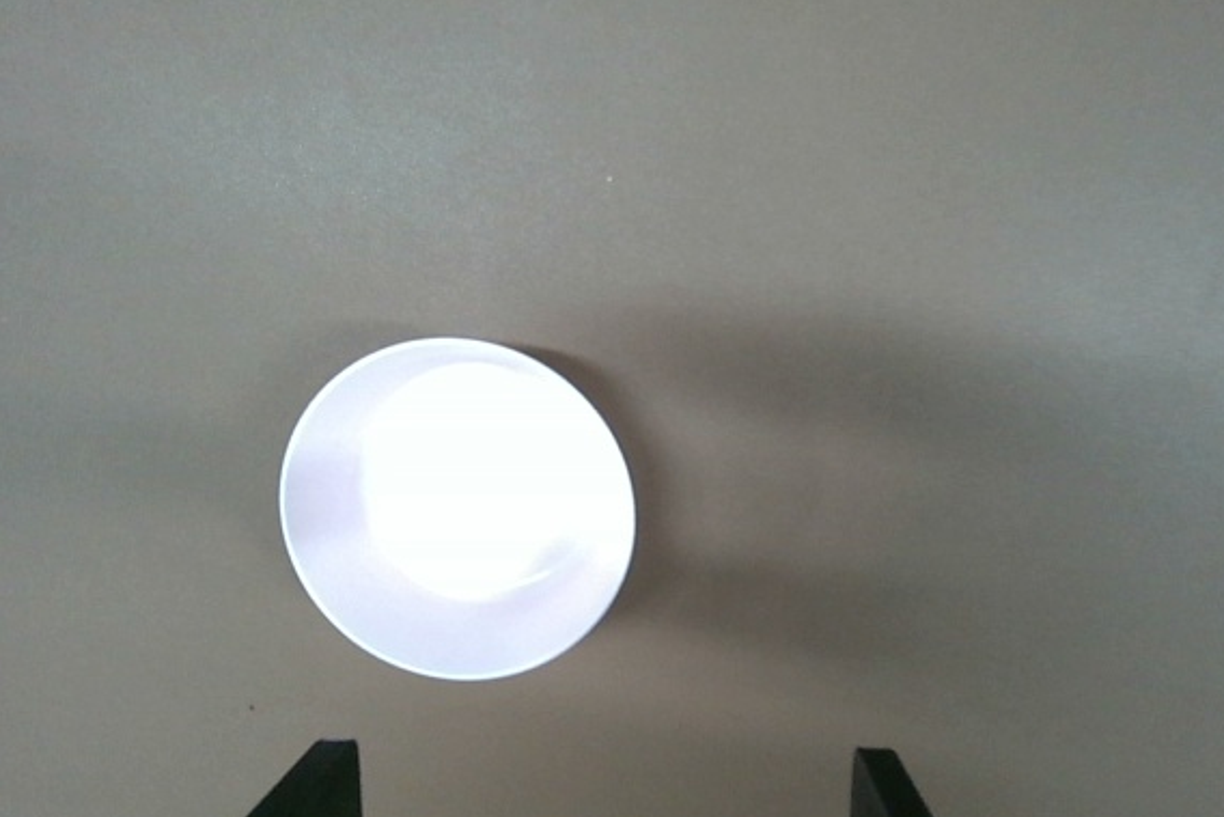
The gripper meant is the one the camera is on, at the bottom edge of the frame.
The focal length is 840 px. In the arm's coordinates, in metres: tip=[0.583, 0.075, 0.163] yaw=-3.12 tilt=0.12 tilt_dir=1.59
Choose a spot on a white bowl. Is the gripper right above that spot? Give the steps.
White bowl: pixel (460, 492)
Where the gripper would land: (629, 579)
Offset right in the image: about -0.066 m
Offset up in the image: about 0.024 m
Image right, in the arm's axes = (cos(yaw), sin(yaw)) = (cos(-3.12), sin(-3.12)) = (-1.000, -0.022)
Image up, in the arm's axes = (-sin(yaw), cos(yaw)) = (0.022, -1.000)
Move = offset right * image right + offset up * image up = -0.066 * (-1.000, -0.022) + 0.024 * (0.022, -1.000) = (0.067, -0.023) m
Target = tip + move = (0.583, 0.075) + (0.067, -0.023) = (0.650, 0.052) m
Distance to move = sqrt(0.067^2 + (-0.023)^2) = 0.071 m
Lined up (within 0.02 m)? 0.071 >= 0.02, so no
